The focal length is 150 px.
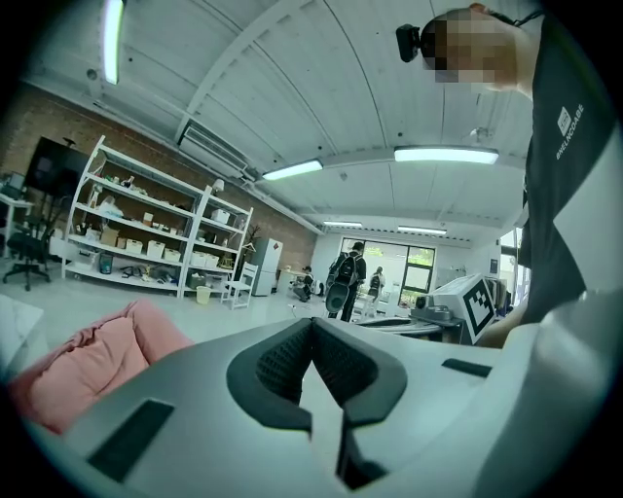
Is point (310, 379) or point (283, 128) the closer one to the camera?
point (310, 379)

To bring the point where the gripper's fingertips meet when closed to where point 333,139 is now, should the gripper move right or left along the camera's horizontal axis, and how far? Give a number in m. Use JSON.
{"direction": "right", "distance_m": 0.361}

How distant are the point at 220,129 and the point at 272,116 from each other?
1.101 m

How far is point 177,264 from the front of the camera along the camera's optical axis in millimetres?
2036

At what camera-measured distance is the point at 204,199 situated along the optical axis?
231.8 centimetres

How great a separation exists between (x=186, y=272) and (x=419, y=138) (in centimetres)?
419.8

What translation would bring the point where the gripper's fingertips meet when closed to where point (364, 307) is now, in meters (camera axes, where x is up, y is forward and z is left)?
(-1.137, 2.509, -1.060)

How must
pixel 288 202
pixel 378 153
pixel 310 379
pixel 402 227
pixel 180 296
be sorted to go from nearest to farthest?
pixel 310 379 → pixel 378 153 → pixel 180 296 → pixel 402 227 → pixel 288 202

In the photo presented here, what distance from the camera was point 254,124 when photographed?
1855 millimetres

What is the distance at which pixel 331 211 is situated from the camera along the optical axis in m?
4.545

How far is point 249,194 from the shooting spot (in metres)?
3.831

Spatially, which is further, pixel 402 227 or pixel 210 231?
pixel 402 227

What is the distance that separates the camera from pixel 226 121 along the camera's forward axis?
5.805 feet

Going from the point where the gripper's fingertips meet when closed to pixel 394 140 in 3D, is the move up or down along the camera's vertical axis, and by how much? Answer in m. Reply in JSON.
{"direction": "up", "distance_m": 1.523}

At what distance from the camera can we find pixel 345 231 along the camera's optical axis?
223.73 inches

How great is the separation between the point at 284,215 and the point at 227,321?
385.1 centimetres

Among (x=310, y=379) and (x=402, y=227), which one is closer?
(x=310, y=379)

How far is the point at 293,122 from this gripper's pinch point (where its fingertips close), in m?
2.459

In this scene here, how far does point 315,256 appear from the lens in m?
6.200

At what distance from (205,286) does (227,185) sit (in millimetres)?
2441

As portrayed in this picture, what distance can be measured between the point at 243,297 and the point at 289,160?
327.5 cm

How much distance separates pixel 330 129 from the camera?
1.764m

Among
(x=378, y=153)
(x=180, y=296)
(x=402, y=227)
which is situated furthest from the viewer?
(x=402, y=227)

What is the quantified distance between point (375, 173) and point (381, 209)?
1.529 meters

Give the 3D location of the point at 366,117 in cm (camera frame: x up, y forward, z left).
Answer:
(160.1, 140.7, -71.0)

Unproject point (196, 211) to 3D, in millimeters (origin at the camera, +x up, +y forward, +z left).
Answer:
(702, 2512, 2277)

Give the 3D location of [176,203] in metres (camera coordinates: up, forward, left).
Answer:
(0.852, 2.302, 2.647)
